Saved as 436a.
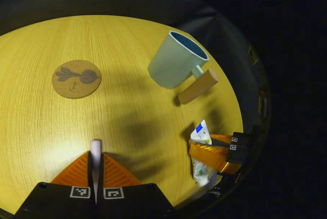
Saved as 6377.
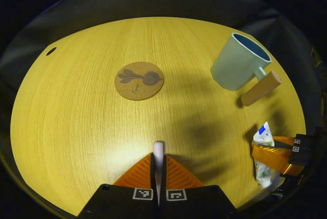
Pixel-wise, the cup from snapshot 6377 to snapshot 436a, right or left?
left
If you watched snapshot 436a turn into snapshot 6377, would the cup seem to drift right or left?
right
